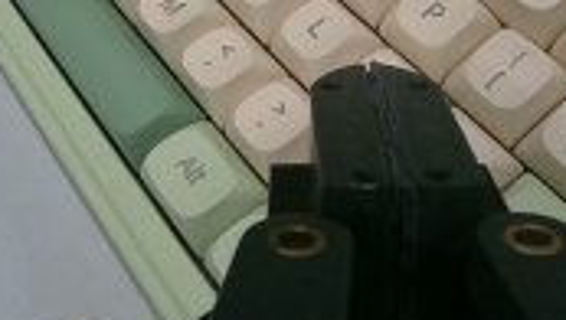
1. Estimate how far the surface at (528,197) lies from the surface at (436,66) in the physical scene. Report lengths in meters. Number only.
0.030
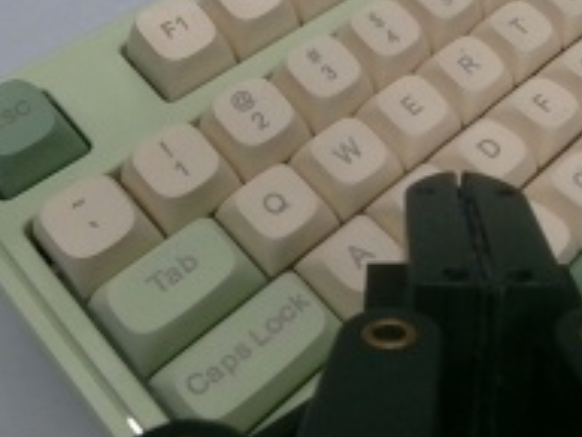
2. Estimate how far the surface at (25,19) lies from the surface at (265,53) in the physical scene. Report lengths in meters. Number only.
0.089
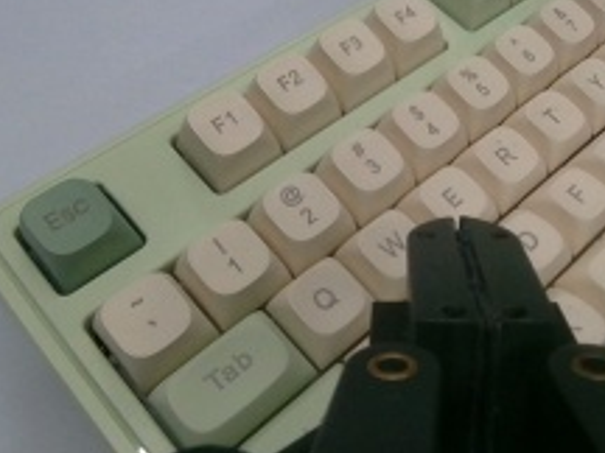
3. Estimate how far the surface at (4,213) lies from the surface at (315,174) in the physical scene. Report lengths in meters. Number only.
0.066
